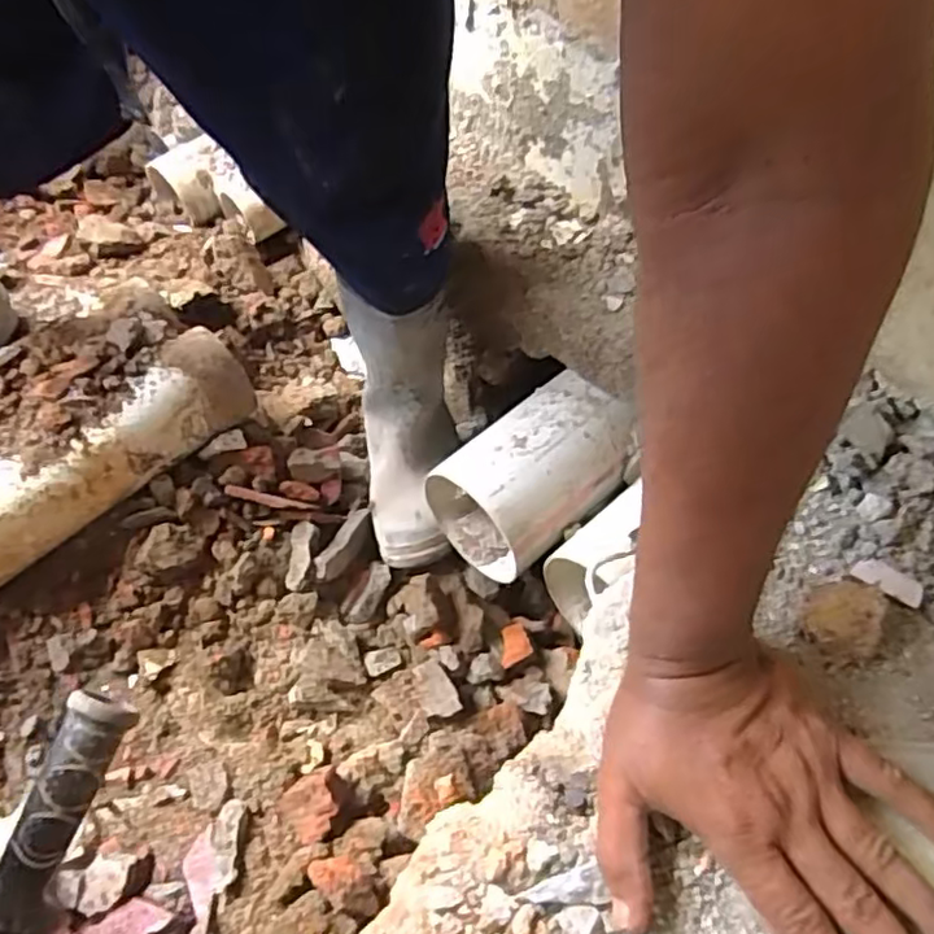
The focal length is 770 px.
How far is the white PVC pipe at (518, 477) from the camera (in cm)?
82.1
